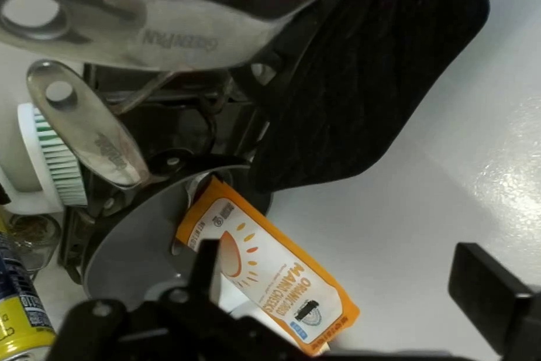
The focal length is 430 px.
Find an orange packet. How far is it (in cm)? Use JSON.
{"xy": [269, 268], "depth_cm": 39.6}
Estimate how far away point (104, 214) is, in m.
0.341
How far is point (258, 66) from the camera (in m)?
0.266
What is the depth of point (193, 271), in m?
0.132
